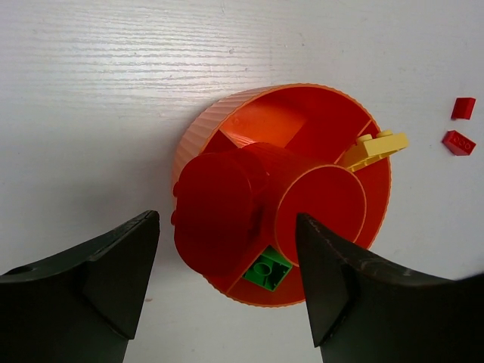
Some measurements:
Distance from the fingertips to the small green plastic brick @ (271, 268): 78 mm.
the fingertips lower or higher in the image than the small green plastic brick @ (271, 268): Higher.
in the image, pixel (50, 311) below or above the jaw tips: Below.
